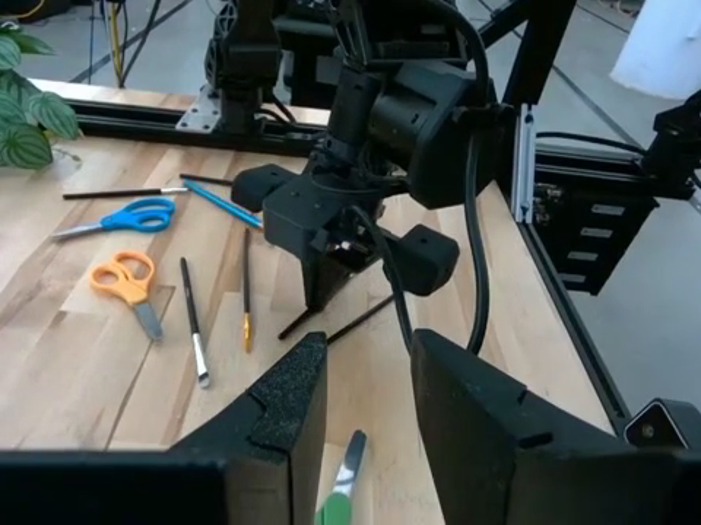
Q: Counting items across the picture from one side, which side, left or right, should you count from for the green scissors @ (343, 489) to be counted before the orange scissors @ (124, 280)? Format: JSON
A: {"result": "right"}
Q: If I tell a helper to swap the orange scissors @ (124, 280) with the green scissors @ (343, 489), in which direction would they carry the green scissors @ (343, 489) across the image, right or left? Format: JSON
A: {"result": "left"}
